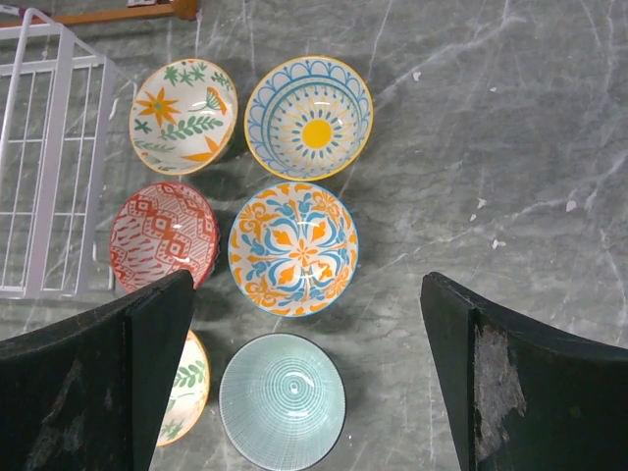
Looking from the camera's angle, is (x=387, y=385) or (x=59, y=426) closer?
(x=59, y=426)

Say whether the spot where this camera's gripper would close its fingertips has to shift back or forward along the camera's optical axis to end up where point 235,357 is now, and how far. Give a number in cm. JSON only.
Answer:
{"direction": "forward", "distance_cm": 18.8}

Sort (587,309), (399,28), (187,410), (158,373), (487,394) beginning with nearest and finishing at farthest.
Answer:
(487,394), (158,373), (587,309), (187,410), (399,28)

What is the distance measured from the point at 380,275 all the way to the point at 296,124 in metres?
0.179

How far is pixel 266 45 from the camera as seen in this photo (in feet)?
1.442

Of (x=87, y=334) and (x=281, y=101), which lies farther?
(x=281, y=101)

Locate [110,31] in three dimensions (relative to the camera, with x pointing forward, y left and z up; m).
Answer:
(0.491, 0.271, 0.258)

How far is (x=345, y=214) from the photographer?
1.107 feet

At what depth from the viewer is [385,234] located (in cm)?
38.2

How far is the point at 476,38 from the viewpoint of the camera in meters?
0.389

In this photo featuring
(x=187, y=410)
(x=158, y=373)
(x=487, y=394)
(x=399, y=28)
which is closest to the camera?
(x=487, y=394)

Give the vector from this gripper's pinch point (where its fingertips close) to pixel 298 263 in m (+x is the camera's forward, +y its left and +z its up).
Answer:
(0.237, 0.019, -0.014)

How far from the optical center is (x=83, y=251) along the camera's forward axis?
392 millimetres

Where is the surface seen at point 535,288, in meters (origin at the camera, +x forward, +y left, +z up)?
(0.347, -0.194, -0.051)

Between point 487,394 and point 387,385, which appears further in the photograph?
point 387,385

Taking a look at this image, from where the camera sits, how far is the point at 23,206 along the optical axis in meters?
0.483

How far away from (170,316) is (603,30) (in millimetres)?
455

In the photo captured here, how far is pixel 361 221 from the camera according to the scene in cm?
38.9

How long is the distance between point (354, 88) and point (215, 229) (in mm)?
185

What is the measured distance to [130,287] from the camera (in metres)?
0.373

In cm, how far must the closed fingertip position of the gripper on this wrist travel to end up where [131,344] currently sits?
6.9

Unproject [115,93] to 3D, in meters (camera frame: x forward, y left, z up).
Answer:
(0.476, 0.257, 0.173)

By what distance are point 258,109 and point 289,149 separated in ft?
0.168

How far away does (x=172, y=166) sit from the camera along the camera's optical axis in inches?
15.61

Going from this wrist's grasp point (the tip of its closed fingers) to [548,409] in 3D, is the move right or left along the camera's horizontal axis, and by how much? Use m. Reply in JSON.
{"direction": "right", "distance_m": 0.045}

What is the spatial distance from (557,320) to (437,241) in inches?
4.91

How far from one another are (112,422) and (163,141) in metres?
0.384
